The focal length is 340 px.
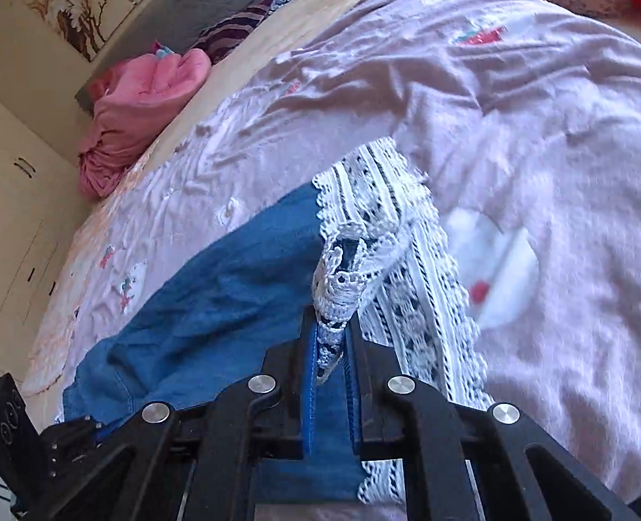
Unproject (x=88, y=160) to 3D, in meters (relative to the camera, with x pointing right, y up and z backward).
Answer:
(-1.256, 0.509, -1.476)

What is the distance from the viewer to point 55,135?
2204 millimetres

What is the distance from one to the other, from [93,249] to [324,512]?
114.7 centimetres

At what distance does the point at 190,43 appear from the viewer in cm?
170.7

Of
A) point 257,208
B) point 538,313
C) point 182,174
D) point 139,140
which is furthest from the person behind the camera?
point 139,140

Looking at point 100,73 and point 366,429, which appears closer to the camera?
point 366,429

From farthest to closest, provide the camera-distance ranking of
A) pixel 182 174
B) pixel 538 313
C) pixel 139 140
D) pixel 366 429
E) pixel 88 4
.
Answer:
pixel 88 4 > pixel 139 140 > pixel 182 174 > pixel 538 313 > pixel 366 429

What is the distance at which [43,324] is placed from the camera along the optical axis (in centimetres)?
110.1

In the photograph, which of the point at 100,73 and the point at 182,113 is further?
the point at 100,73

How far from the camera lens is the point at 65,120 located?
2.110 m

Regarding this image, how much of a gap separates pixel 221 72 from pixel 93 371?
119.8cm

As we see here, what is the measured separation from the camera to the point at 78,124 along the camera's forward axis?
215.8 cm

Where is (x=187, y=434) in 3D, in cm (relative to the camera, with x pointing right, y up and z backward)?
(-3.1, -4.1, -6.8)

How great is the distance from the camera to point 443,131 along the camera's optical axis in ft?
0.750

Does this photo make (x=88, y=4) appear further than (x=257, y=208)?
Yes

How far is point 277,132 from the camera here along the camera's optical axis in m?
0.425

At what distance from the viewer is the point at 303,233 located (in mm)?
234

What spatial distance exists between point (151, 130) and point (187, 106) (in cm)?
21.5

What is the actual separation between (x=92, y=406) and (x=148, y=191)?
54.1 cm

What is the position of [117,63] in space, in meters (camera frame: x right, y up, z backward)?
(-1.389, 1.282, -1.716)

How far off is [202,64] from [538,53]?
1.532m

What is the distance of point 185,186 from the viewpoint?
52.5cm

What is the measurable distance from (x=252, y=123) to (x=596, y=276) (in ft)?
1.618
